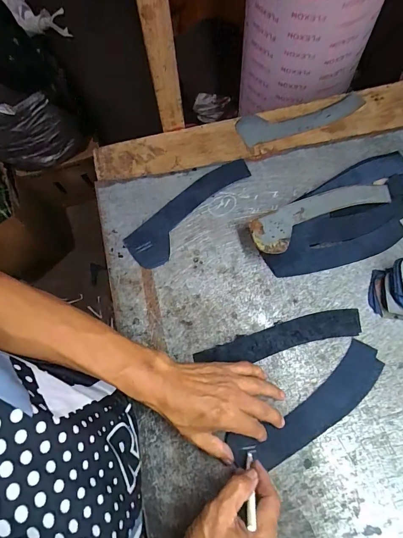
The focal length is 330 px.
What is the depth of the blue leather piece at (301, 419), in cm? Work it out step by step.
Edge pixels: (236, 463), (377, 357)
Physical span ~ 21.8 cm
Span in the image = sqrt((377 - 236)**2 + (463 - 357)**2) = 176 px
Depth = focal length * physical span / span in the image = 330 * 21.8 / 176 = 40.9 cm
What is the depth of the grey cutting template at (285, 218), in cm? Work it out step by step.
Edge pixels: (255, 244), (387, 185)
Physical span ~ 20.6 cm
Span in the image = sqrt((387 - 255)**2 + (244 - 185)**2) = 145 px
Depth = focal length * physical span / span in the image = 330 * 20.6 / 145 = 46.9 cm
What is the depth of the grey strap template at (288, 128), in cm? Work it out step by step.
Edge pixels: (237, 133), (365, 103)
Physical span ~ 22.5 cm
Span in the image = sqrt((365 - 237)**2 + (133 - 103)**2) = 131 px
Depth = focal length * physical span / span in the image = 330 * 22.5 / 131 = 56.7 cm
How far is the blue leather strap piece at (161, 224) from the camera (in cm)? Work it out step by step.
Edge pixels: (133, 258), (246, 165)
Physical span ~ 22.4 cm
Span in the image = sqrt((246 - 133)**2 + (258 - 165)**2) = 146 px
Depth = focal length * physical span / span in the image = 330 * 22.4 / 146 = 50.6 cm
